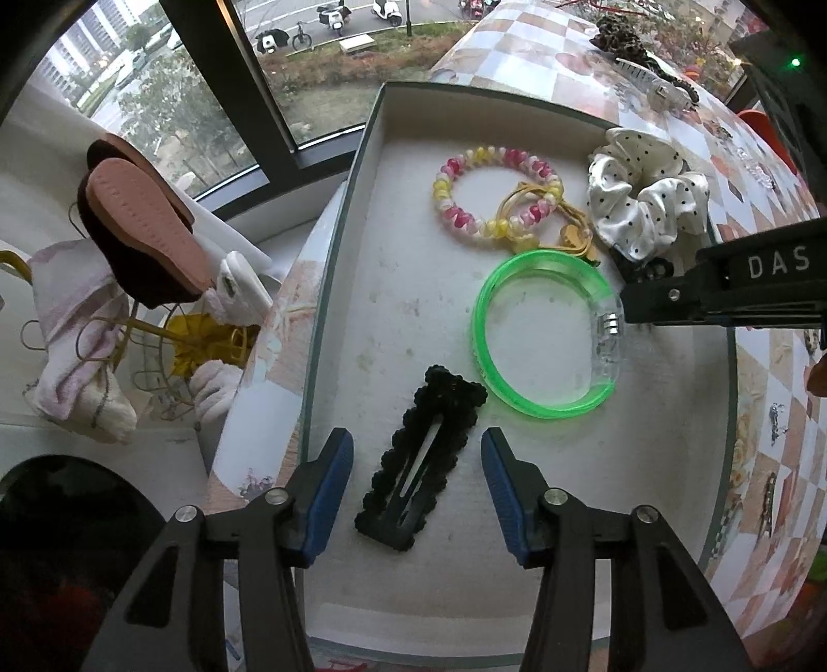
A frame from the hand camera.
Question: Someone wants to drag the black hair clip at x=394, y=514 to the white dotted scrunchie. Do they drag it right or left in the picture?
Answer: Right.

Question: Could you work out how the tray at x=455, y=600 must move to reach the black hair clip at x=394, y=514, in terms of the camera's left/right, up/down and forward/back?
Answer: Left: 1.1in, then up: 2.1in, then forward: 0.0in.

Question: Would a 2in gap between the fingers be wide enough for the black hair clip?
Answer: Yes.

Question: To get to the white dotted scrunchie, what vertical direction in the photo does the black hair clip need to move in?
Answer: Up.

